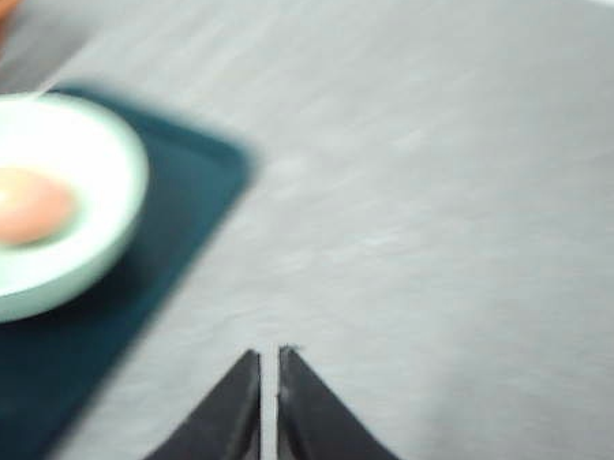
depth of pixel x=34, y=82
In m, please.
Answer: 0.435 m.
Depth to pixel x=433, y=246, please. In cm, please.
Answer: 38.1 cm.
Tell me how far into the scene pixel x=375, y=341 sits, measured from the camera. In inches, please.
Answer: 13.2 in.
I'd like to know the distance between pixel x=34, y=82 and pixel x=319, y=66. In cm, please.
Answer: 21.3 cm.
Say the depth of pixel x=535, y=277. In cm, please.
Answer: 37.5 cm.
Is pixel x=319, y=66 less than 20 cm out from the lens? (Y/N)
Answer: N.
